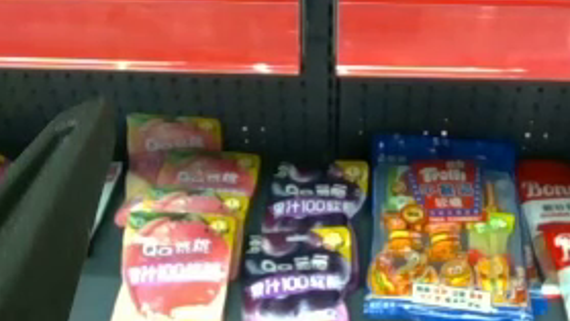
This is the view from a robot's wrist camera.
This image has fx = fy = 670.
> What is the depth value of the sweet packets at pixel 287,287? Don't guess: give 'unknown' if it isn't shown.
65.1 centimetres
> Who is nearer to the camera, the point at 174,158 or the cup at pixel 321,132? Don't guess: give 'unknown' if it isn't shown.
unknown
